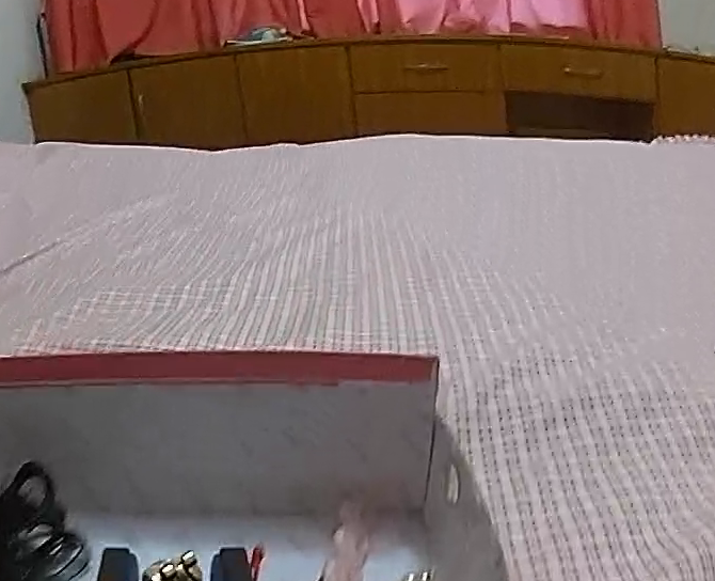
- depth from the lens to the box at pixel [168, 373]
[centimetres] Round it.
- 27 centimeters.
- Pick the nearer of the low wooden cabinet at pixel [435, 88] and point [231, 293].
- Point [231, 293].
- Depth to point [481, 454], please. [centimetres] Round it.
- 33 centimeters.
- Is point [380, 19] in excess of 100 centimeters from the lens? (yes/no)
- Yes.
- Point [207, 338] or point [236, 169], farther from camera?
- Point [236, 169].
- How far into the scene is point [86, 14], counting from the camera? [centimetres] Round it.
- 215 centimeters.
